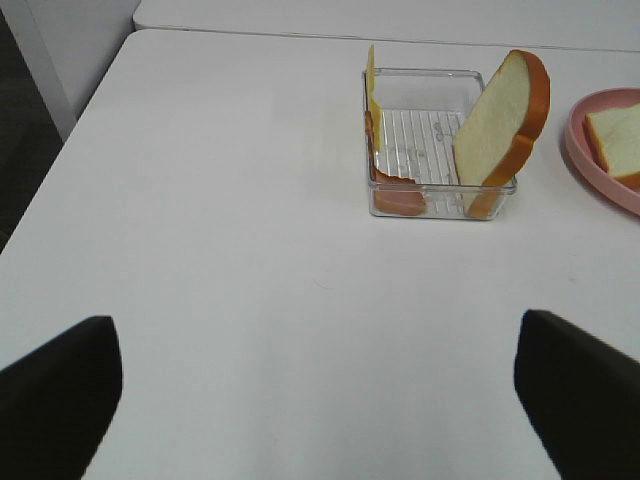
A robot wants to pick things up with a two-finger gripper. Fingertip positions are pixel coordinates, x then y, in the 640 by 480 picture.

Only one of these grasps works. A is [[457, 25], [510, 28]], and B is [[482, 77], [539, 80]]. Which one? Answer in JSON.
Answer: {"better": "B", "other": "misses"}

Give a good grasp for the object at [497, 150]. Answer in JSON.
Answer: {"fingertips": [[480, 87], [556, 98]]}

